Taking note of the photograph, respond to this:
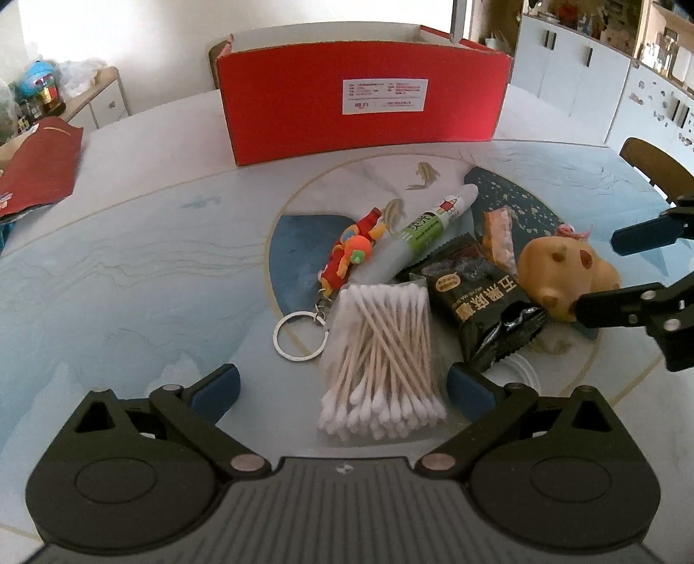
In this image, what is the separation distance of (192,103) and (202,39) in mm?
698

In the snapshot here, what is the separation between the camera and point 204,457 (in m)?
0.062

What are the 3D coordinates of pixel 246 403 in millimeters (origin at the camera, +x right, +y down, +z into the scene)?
(-47, 55, 144)

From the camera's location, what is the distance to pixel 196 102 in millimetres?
410

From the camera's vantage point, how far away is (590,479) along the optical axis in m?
0.042

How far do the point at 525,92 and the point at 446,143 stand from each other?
0.390m

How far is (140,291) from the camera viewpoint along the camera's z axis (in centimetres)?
18.5

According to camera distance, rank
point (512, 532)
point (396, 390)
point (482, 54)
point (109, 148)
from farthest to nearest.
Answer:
1. point (109, 148)
2. point (482, 54)
3. point (396, 390)
4. point (512, 532)

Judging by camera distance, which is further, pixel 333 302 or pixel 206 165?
pixel 206 165

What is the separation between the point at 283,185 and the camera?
25.2cm

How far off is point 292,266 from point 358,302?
0.063 m

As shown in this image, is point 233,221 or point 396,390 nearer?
point 396,390

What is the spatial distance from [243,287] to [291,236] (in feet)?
0.163

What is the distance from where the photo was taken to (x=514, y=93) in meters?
0.463

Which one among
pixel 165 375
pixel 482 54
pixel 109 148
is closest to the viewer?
pixel 165 375

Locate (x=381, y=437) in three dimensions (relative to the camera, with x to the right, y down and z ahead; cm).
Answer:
(1.6, 6.4, 12.8)

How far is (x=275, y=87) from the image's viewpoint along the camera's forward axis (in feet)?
0.722

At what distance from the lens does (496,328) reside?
14.0 centimetres

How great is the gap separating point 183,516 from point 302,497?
2.2cm

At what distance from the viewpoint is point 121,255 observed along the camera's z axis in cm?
20.7

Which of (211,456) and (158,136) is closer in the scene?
(211,456)

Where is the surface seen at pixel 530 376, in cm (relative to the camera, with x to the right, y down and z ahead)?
(9.9, 4.7, 14.8)

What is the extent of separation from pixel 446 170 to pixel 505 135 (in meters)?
0.149
